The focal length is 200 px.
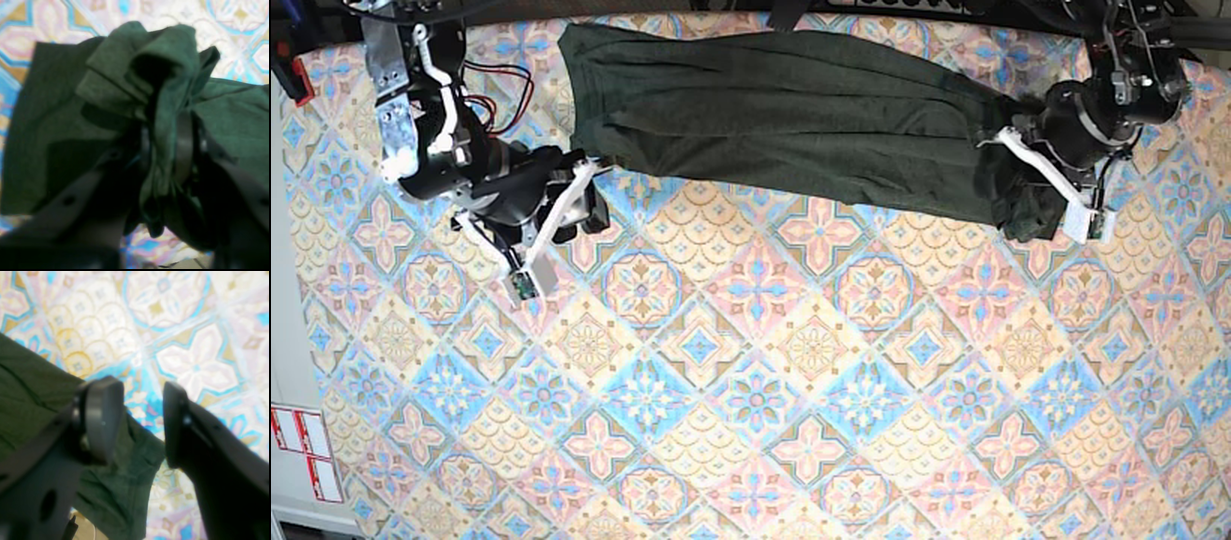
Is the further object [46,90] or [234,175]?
[46,90]

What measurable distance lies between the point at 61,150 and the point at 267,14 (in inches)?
9.93

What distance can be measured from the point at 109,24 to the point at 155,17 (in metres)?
0.044

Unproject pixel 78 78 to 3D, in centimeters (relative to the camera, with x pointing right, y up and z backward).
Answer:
(-4.2, 4.4, -17.1)

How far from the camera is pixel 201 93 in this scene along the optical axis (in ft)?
0.580

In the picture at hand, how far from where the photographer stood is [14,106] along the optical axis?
0.189 m

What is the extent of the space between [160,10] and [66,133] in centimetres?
14.5

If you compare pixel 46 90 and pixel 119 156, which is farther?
pixel 46 90

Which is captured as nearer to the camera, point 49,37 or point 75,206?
point 75,206

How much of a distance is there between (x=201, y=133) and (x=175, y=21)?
0.152 m

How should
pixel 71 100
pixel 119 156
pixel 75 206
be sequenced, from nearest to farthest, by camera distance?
pixel 75 206 < pixel 119 156 < pixel 71 100

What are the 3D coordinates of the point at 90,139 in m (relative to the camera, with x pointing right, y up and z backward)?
(-0.034, -0.004, -0.175)

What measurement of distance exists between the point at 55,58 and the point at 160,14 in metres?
0.105

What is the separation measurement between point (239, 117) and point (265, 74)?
7.0cm

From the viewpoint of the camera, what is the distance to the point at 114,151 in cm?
9.5

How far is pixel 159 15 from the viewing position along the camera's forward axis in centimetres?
19.6

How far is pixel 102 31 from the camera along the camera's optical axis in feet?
0.637

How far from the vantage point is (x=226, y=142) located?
18.7 centimetres

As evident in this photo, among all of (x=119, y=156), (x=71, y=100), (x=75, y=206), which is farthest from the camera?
(x=71, y=100)

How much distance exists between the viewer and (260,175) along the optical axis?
193mm

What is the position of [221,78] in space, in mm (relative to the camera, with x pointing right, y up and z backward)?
(89, 57, -196)

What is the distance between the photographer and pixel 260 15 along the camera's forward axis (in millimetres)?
202

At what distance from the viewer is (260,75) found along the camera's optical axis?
20.7cm
